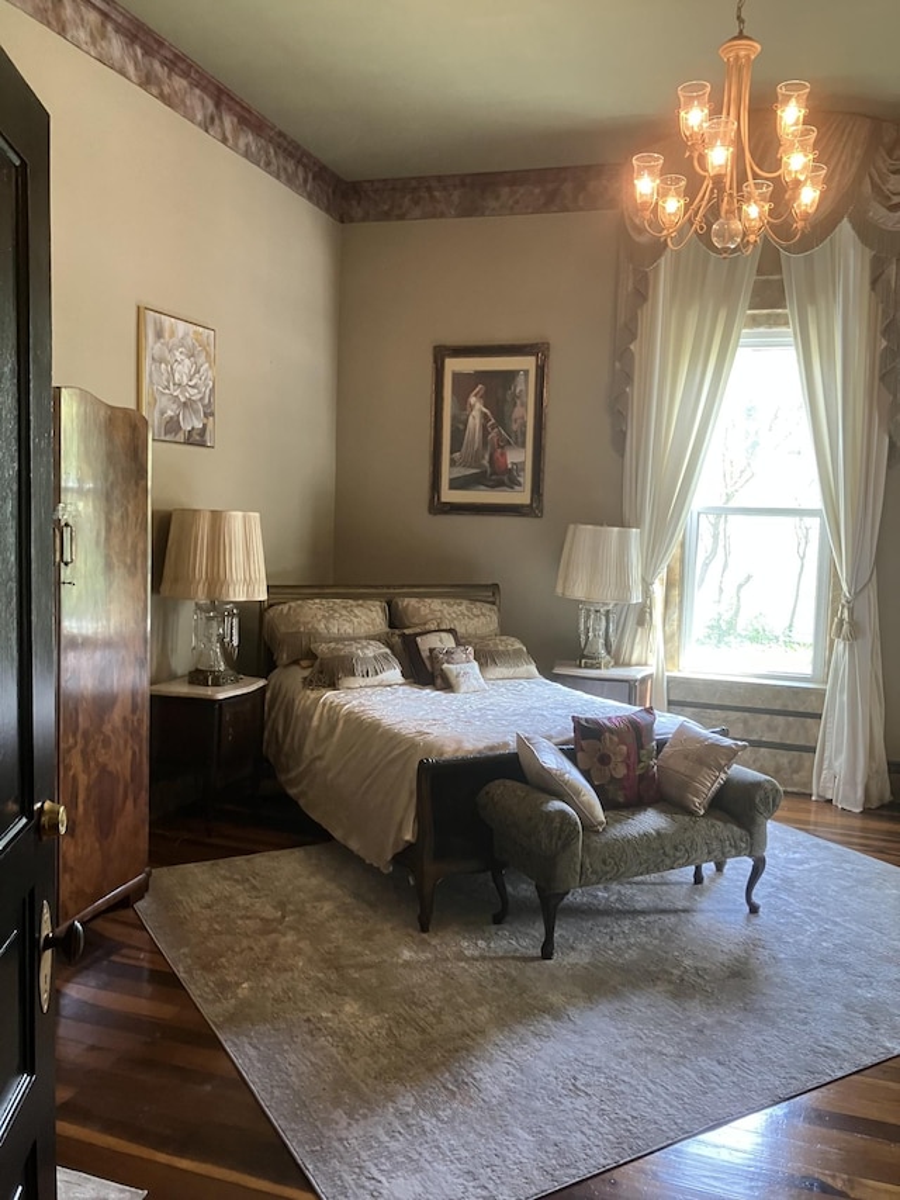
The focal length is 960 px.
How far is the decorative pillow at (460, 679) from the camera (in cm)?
477.0
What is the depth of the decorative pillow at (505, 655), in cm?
511.7
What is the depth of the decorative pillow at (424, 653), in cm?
499.6
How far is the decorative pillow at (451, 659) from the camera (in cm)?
491.0
